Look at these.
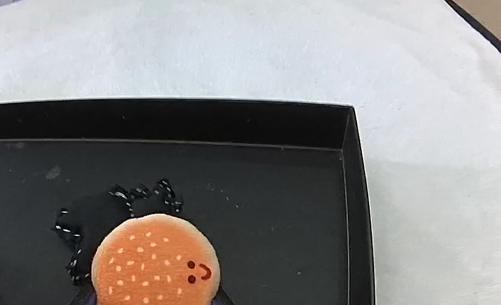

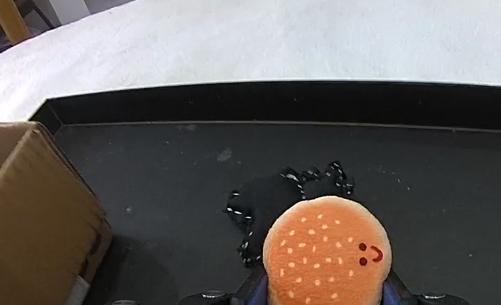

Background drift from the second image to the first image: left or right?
left
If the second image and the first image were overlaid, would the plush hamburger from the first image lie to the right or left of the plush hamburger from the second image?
left
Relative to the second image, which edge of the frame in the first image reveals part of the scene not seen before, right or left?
right
